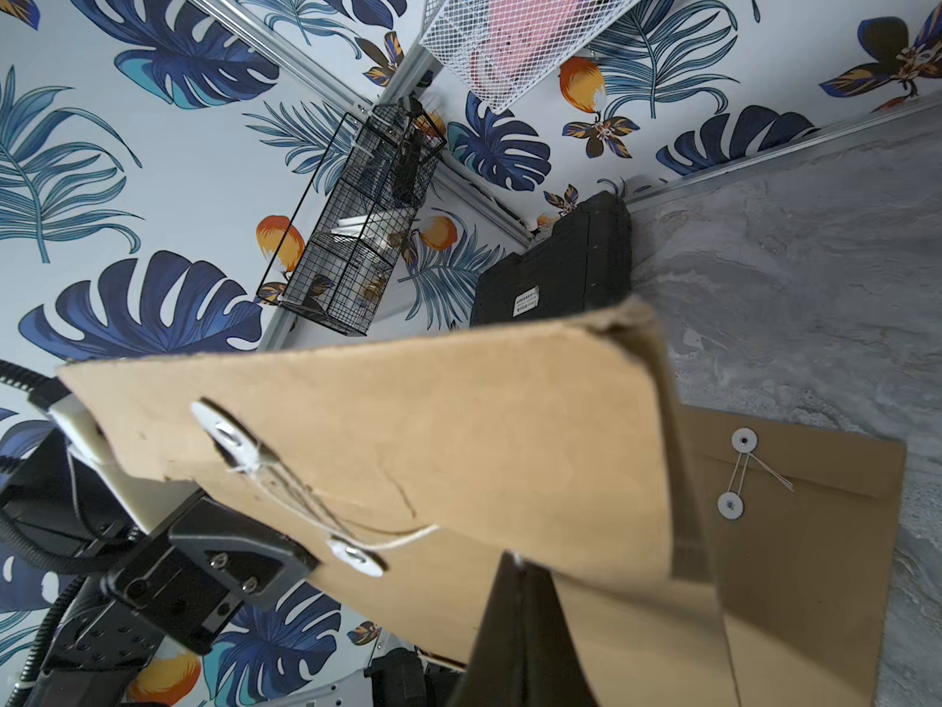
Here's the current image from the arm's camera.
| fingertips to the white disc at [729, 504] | 0.382 m |
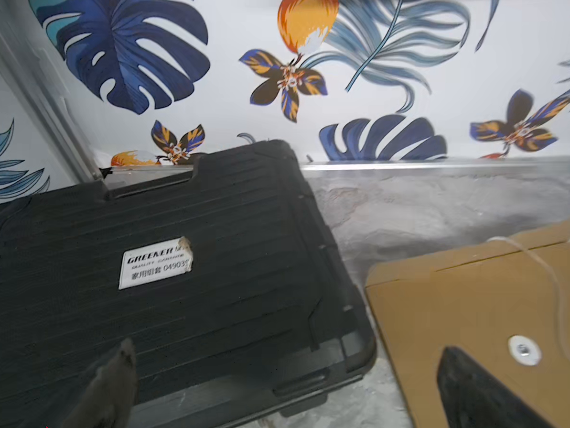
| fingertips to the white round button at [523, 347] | 0.318 m |
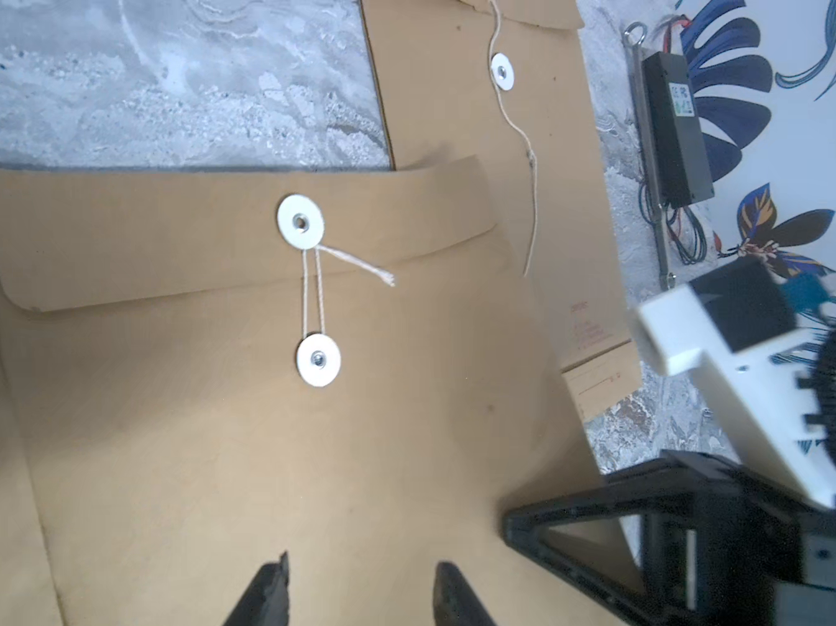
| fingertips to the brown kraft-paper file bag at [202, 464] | 0.105 m |
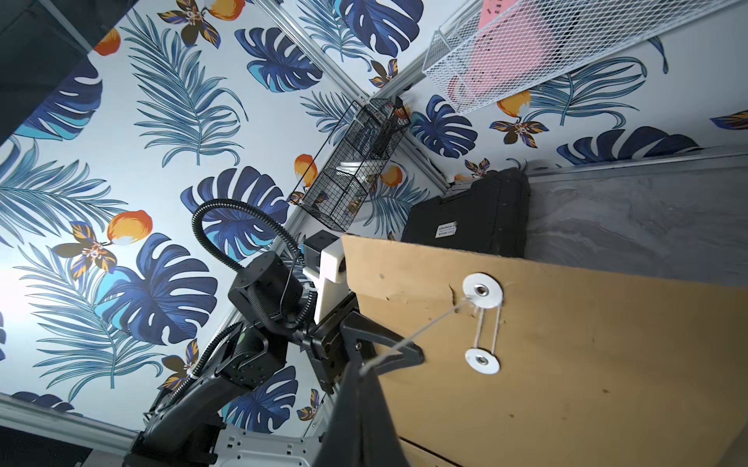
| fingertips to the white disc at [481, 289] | 0.110 m |
